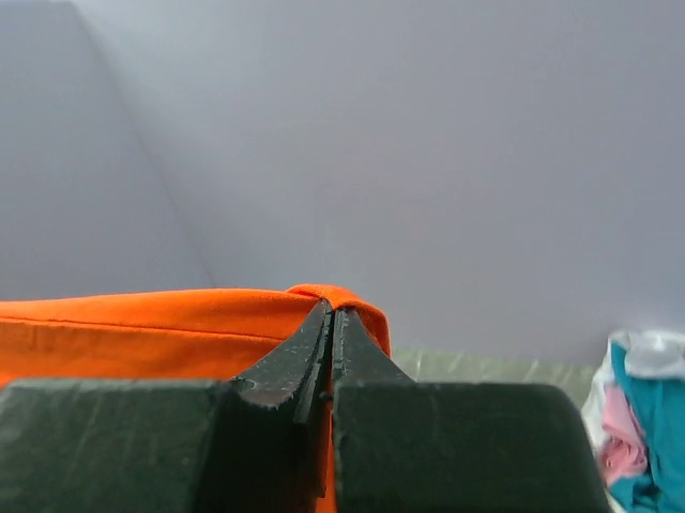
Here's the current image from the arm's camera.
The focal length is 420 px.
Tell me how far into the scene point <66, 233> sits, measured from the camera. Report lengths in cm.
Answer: Maybe 84.0 cm.
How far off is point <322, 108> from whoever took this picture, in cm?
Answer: It's roughly 75.6 cm from the lens.
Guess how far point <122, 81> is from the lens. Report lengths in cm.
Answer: The depth is 92.4 cm.
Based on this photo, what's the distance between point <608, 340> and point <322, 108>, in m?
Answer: About 0.660 m, straight-line.
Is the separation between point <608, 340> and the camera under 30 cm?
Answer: No.
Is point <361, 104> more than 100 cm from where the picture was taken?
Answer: No.
